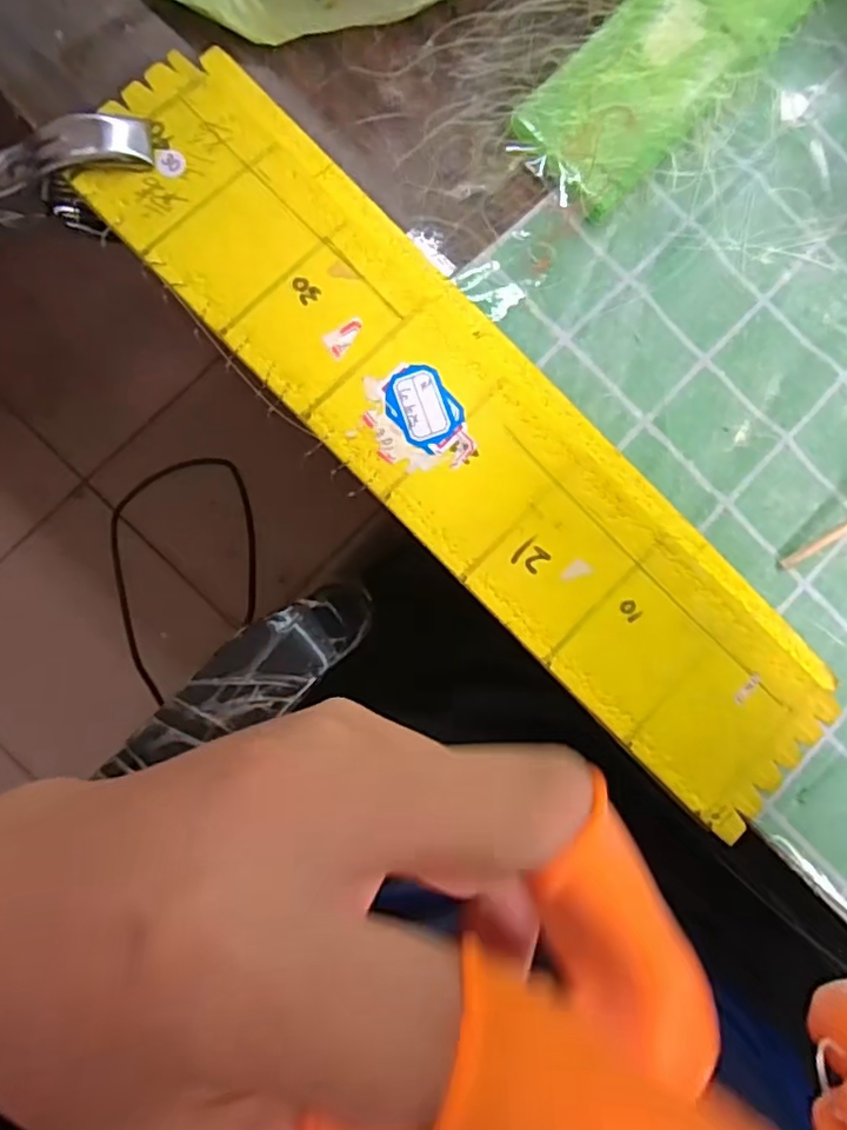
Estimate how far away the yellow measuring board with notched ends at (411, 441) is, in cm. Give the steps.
Opposite edges: (121, 91), (791, 772)
Actual size ≈ 36.6 cm
Apparent size = √((791 - 121)² + (772 - 91)²) = 955 px
Focal length ≈ 680 px
Depth = focal length · actual size / apparent size = 680 · 36.6 / 955 = 26.1 cm
